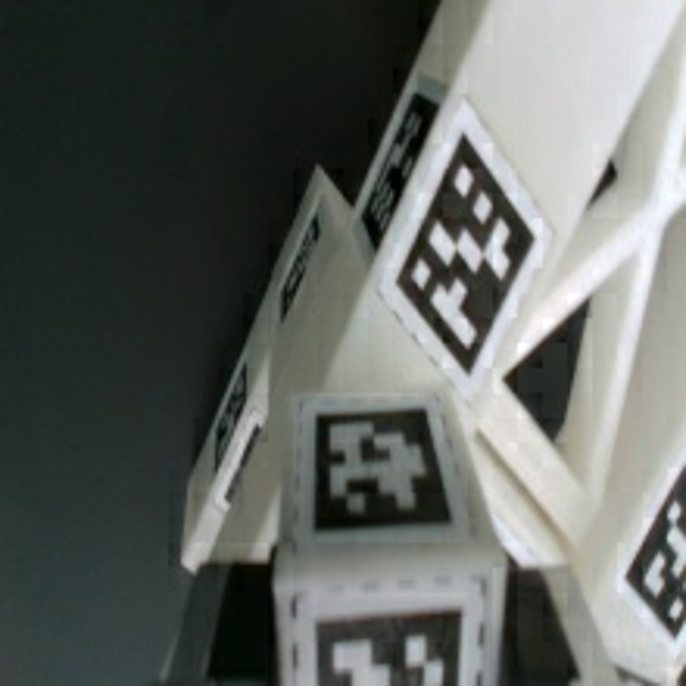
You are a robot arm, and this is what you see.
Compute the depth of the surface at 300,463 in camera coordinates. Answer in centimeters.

7

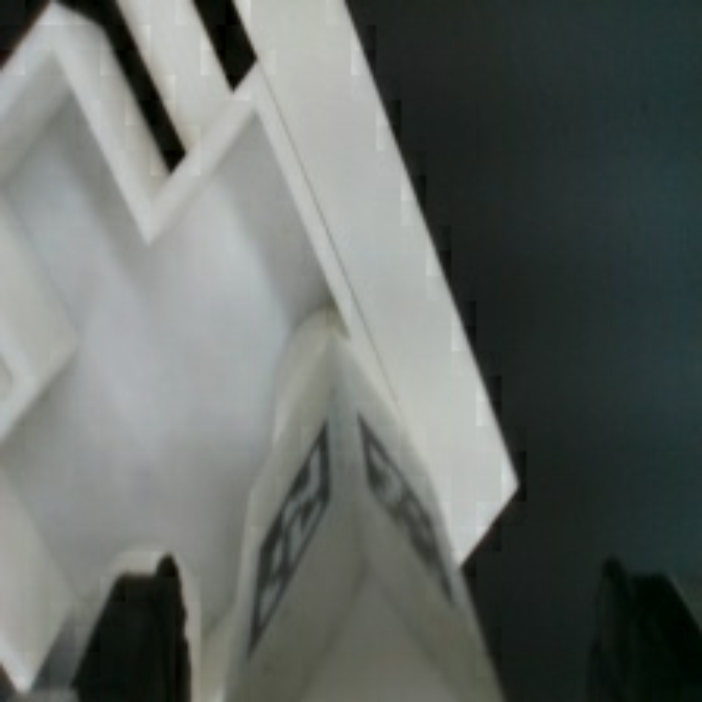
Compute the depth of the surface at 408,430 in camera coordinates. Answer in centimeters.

13

